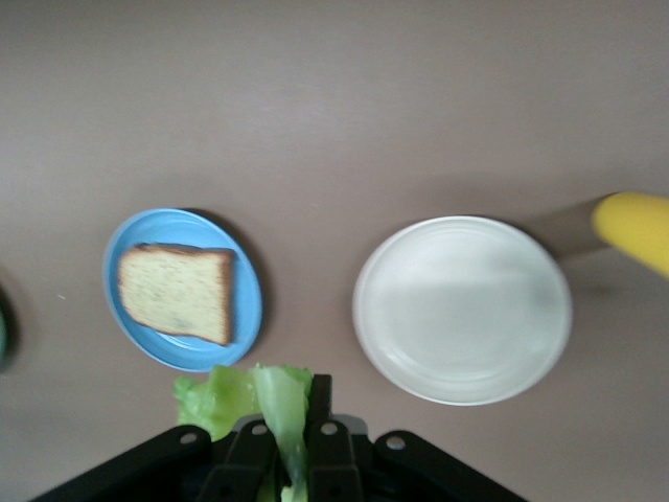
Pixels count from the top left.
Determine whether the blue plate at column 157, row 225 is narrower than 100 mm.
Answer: No.
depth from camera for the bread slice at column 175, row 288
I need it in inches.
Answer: 17.7
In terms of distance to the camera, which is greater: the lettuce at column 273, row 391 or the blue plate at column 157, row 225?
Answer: blue plate
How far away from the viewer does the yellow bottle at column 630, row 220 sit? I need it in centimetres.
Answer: 28.2
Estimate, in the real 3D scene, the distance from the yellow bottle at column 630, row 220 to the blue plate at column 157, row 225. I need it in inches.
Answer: 17.4
